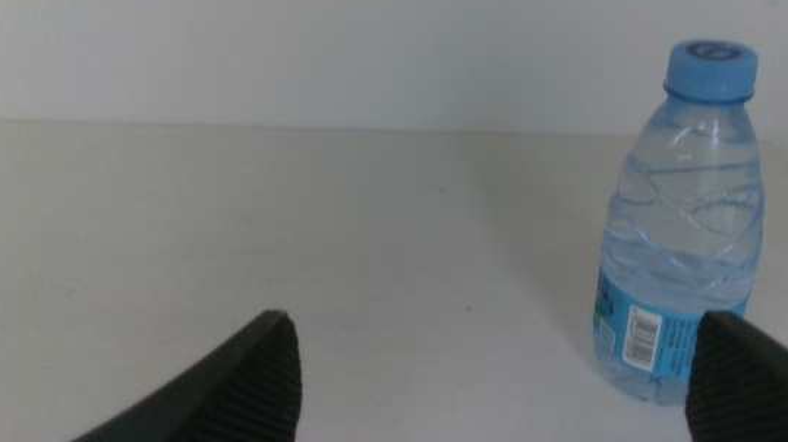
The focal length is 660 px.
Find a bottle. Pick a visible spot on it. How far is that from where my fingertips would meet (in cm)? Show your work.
Where the fingertips would meet: at (499, 353), depth ≈ 11.9 cm
Bottle: at (683, 252), depth ≈ 26.3 cm
Forward = object depth - fingertip depth = 26.3 - 11.9 = 14.4 cm
Right of the fingertips ≈ 8.1 cm
Down from the fingertips ≈ -0.2 cm
Total distance = √(forward² + right² + down²) = √(14.4² + 8.1² + (-0.2)²) = 16.5 cm
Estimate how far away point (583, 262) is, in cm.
40.1
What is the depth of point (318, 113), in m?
0.56
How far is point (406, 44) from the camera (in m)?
0.52
